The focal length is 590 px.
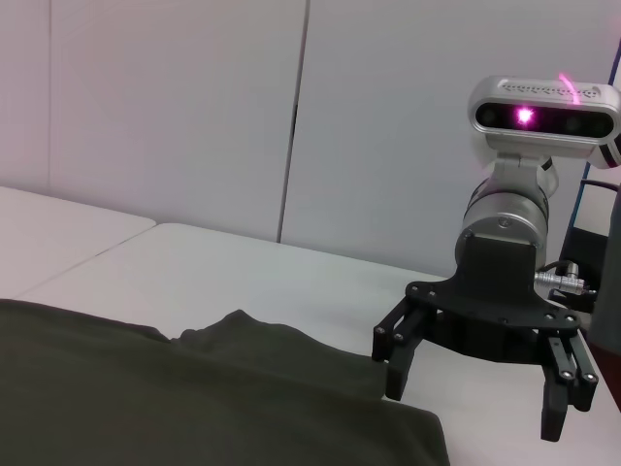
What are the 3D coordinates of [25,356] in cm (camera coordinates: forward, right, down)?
(49.9, -23.2, 10.0)

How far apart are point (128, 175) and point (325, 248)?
1.067 ft

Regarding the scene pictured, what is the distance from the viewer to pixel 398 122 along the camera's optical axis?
81.3 cm

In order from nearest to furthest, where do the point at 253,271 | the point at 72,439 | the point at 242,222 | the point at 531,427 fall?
the point at 72,439 → the point at 531,427 → the point at 253,271 → the point at 242,222

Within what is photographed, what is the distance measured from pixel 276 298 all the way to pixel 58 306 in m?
0.231

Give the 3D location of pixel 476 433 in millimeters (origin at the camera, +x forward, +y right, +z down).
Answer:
(483, 140, 159)

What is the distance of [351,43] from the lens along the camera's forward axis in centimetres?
79.7

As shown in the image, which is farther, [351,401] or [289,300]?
[289,300]

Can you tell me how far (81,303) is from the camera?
1.998 feet

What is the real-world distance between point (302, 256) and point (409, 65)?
299 mm

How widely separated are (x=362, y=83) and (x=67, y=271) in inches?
17.66

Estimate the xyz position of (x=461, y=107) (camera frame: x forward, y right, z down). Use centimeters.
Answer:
(79.3, 21.0, -17.3)

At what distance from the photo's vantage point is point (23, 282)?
0.639 metres

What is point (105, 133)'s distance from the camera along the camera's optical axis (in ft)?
2.974

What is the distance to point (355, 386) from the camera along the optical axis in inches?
20.27

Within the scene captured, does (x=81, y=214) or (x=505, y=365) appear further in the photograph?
(x=81, y=214)

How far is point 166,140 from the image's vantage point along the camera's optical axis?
889 mm

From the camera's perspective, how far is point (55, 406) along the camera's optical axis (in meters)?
0.439

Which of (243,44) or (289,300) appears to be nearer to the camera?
(289,300)

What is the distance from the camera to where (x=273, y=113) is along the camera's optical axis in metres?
0.845

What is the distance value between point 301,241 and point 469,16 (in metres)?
0.381

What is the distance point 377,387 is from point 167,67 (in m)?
0.570

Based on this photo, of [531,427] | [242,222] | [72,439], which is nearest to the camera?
[72,439]
